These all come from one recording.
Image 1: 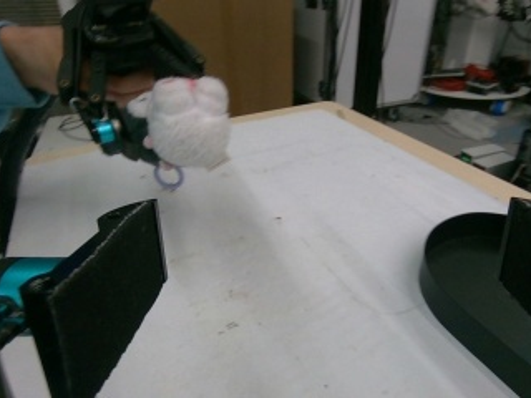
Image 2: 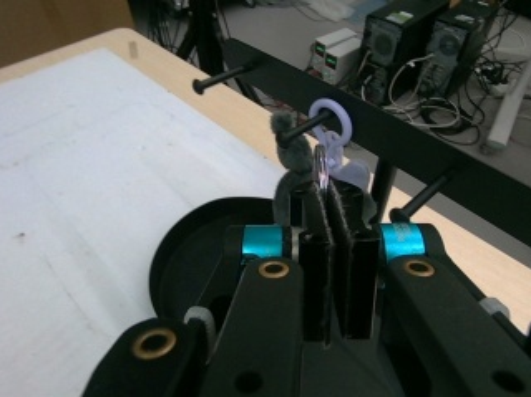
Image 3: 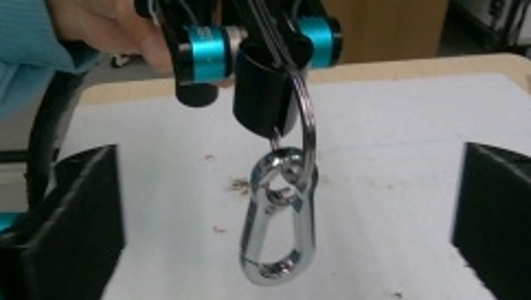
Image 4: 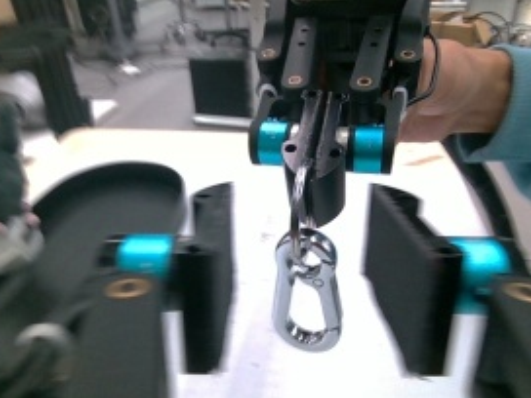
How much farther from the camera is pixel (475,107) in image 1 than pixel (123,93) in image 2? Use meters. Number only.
2.037

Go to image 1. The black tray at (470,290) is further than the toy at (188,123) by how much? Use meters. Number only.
0.079

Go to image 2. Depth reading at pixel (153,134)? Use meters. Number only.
0.464

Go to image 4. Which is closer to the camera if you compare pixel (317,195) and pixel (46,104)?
pixel (317,195)

